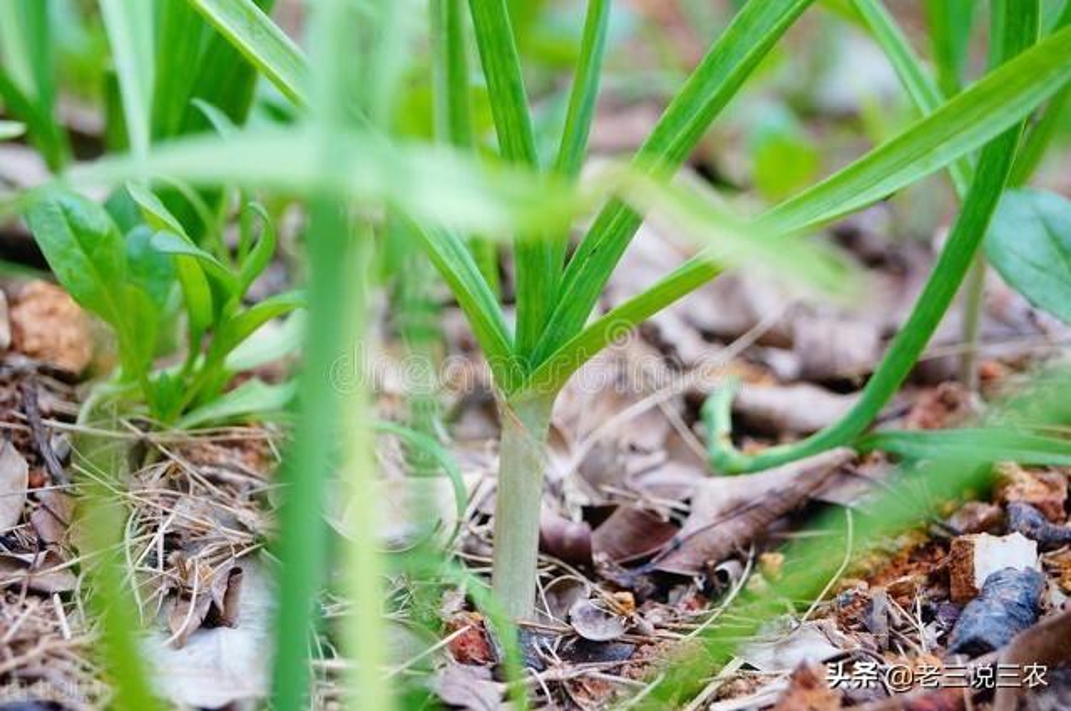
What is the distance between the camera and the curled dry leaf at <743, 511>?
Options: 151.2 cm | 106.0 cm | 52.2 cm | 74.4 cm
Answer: 52.2 cm
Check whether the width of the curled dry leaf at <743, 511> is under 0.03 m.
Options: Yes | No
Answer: Yes
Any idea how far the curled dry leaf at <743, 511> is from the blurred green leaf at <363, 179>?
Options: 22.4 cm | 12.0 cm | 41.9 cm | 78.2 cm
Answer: 22.4 cm
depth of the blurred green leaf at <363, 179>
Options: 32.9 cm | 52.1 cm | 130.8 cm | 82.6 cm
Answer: 32.9 cm
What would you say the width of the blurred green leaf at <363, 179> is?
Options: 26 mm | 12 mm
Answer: 12 mm
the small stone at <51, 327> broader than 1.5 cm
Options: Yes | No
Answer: Yes
